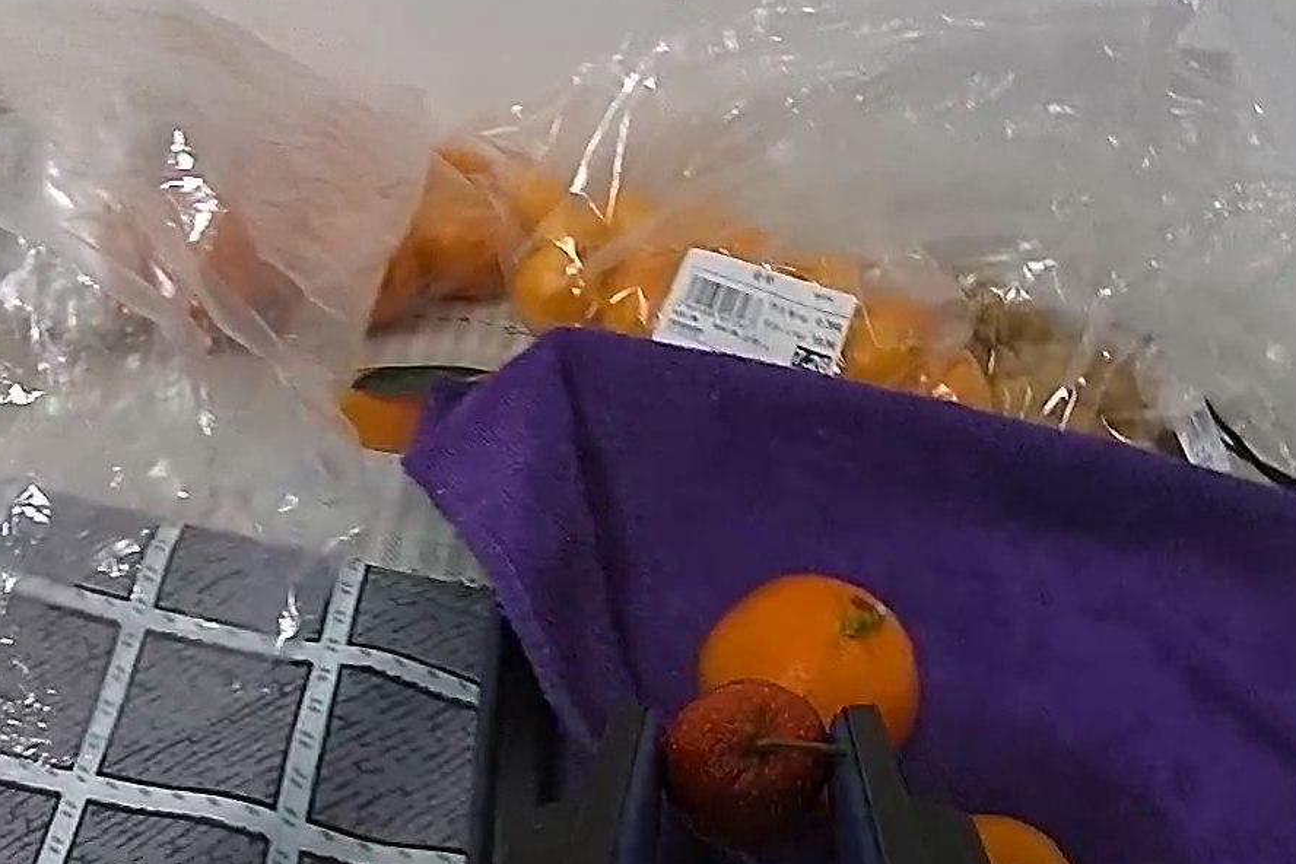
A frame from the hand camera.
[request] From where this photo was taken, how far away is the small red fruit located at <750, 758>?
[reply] 0.110 m.
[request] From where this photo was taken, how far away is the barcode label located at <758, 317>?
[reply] 0.280 m.
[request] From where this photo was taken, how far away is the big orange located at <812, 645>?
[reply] 0.159 m.
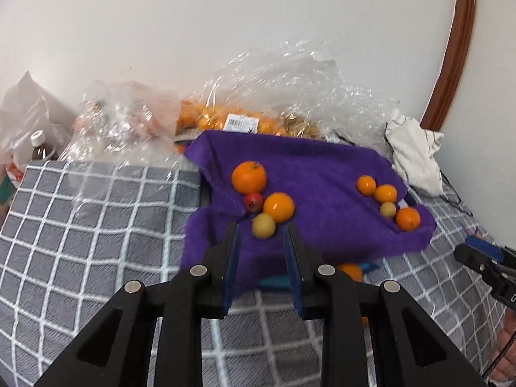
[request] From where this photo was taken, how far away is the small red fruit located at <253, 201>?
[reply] 0.244 m.
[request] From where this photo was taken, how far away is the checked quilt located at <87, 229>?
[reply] 0.177 m.
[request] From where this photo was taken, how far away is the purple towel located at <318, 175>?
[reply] 0.342 m.
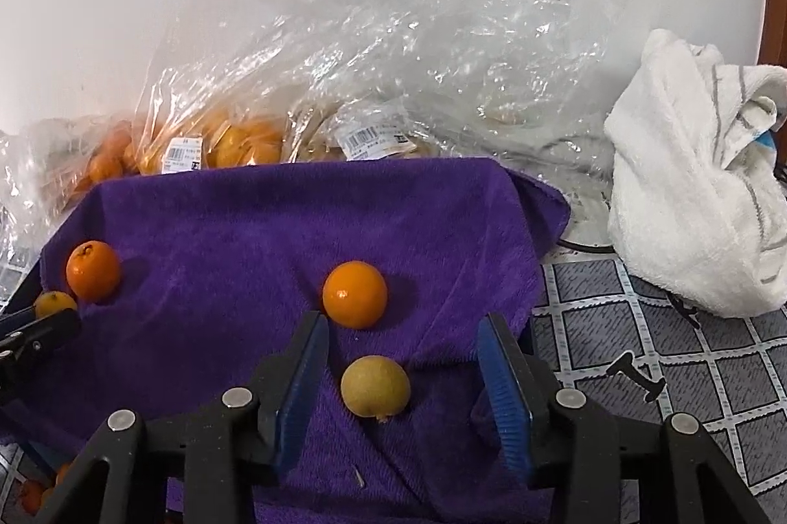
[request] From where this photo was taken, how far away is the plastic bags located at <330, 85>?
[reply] 0.324 m.
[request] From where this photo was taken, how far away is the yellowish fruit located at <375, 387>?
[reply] 0.145 m.
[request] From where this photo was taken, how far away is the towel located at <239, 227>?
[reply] 0.262 m.
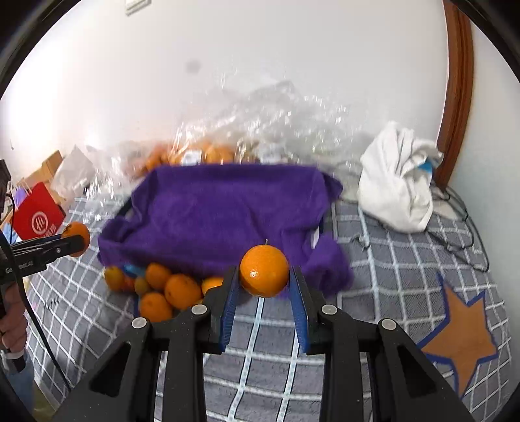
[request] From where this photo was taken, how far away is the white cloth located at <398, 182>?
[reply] 0.227 m.
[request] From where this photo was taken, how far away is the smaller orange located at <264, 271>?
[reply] 0.107 m.
